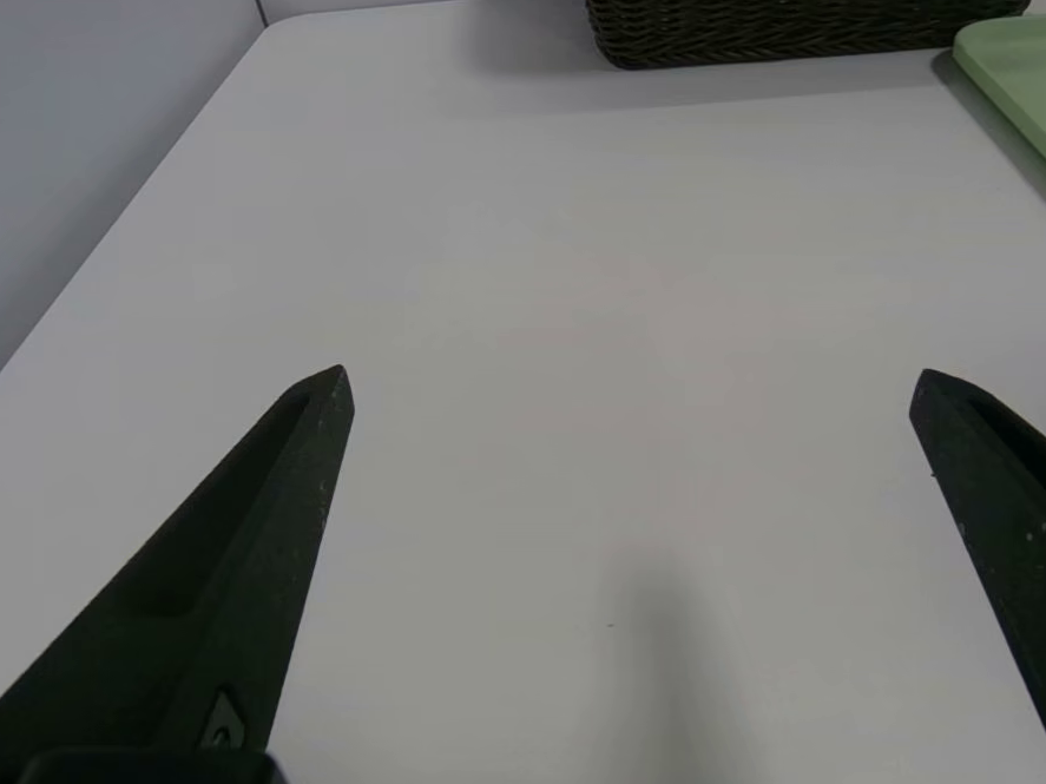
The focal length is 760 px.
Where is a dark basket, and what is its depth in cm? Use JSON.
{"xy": [669, 22], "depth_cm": 41.7}
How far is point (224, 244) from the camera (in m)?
0.348
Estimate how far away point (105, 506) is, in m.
0.242
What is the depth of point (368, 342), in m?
0.288
